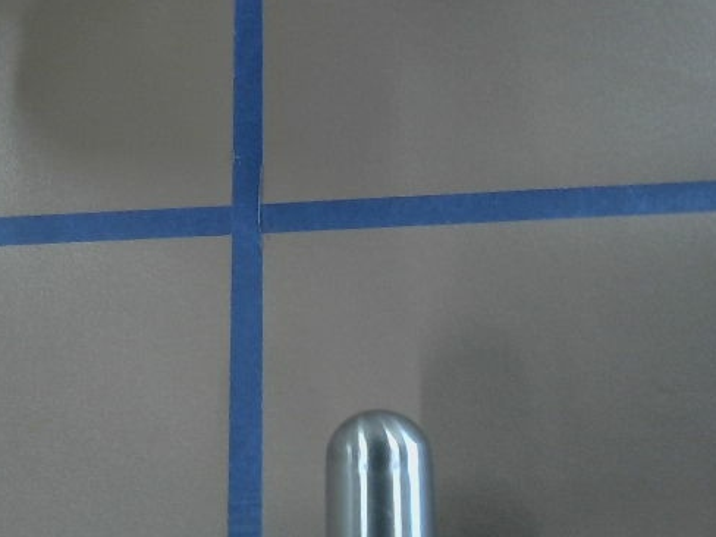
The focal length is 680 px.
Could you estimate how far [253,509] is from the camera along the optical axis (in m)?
0.19

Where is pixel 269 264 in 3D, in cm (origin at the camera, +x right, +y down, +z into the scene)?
(-2.7, -0.1, 21.0)

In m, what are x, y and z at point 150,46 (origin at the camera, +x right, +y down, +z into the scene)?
(-0.070, -0.075, 0.233)

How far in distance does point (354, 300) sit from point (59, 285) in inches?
3.66

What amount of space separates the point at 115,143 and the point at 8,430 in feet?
0.32

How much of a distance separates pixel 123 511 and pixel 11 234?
96mm

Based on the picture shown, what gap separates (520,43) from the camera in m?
0.23

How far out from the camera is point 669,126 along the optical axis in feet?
0.70

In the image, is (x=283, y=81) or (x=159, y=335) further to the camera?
(x=283, y=81)

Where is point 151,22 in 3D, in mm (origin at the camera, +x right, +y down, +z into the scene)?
(-70, -84, 235)

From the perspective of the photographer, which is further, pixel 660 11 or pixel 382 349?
pixel 660 11

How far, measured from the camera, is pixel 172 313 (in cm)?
20.7

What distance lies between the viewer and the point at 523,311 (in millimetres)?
202

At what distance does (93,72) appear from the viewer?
231mm

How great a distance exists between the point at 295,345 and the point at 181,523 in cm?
6.0

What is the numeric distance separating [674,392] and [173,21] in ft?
0.65

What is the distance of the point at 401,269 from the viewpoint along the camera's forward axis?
8.16 inches

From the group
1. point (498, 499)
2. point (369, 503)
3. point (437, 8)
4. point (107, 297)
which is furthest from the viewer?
point (437, 8)

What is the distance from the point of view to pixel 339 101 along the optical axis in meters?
0.22

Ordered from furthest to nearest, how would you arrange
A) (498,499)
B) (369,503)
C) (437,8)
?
(437,8) > (498,499) > (369,503)

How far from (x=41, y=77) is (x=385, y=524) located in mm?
187

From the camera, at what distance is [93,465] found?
0.20 metres

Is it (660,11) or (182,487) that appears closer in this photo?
(182,487)
